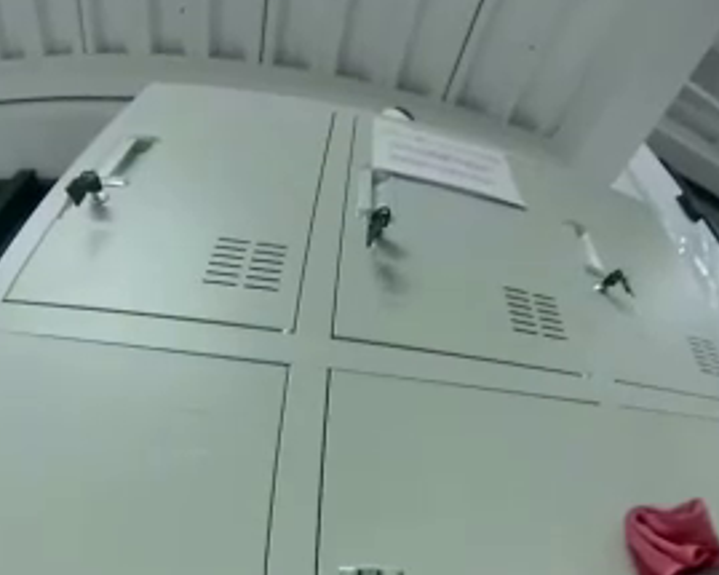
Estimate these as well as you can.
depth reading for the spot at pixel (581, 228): 553 mm
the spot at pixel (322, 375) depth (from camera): 303 mm
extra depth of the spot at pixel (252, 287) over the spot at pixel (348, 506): 115 mm
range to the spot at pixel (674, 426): 340 mm
